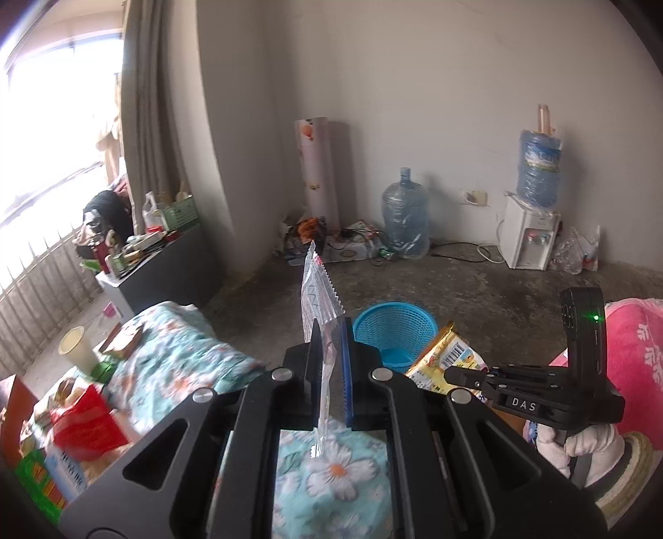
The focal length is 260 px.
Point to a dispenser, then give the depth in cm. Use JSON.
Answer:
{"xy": [528, 232], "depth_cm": 106.7}

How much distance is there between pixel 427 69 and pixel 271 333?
1602 mm

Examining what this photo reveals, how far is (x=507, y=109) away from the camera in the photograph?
3.245ft

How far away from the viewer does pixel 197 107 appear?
96.8 cm

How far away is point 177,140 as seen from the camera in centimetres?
112.2

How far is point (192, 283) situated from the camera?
1179 millimetres

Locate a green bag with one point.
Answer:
(37, 485)

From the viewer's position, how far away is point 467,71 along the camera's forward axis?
3.168 feet

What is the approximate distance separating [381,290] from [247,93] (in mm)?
1345

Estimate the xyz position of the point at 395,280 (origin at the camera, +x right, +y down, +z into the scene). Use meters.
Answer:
(0.317, 0.086, 1.271)

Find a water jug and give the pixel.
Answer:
(404, 220)

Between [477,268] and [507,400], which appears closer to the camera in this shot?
[507,400]

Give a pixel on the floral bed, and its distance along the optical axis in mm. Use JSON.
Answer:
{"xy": [187, 365], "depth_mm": 321}

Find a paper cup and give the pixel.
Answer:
(77, 348)

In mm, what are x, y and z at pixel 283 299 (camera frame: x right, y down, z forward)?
(-251, 180, 1252)

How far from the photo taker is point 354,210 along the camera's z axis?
167.1 centimetres

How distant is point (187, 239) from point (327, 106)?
1.121 metres

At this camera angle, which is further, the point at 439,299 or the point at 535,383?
the point at 439,299

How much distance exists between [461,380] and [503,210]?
1516 mm

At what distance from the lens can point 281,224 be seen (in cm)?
162.9

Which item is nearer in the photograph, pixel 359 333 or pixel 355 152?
pixel 359 333

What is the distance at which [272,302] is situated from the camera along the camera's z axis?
1.236m

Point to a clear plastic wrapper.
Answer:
(318,290)
